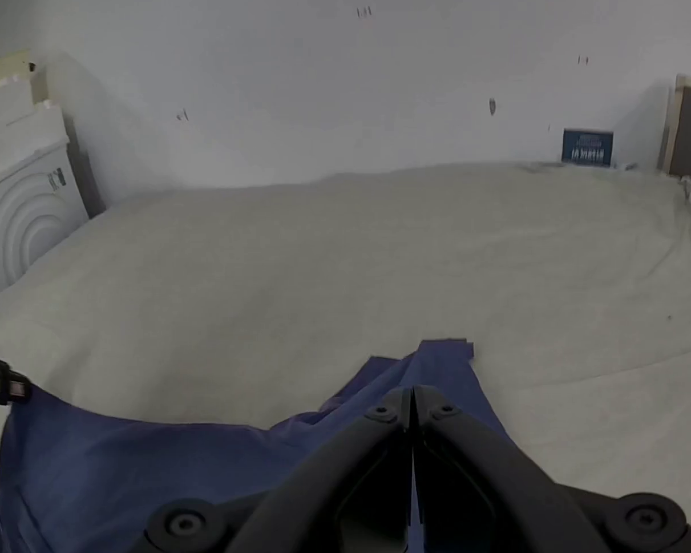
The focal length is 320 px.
How far back from the spot at pixel x=548, y=339 is the spot at pixel x=450, y=133 along the optical axis? 0.501 m
What's the distance from my viewpoint to the spot at pixel x=602, y=489? 0.167 m
the spot at pixel x=654, y=299 further from lens than the spot at pixel x=216, y=260 no
Find the distance between the spot at pixel x=251, y=404 and the camera. 0.318 m
How far does the camera sit from the spot at pixel x=540, y=364? 0.281 m
Find the distance between the spot at pixel x=602, y=489 and the spot at pixel x=654, y=299. 0.274 m
how far is it the spot at pixel x=216, y=260 to the spot at pixel x=540, y=364 0.540 m
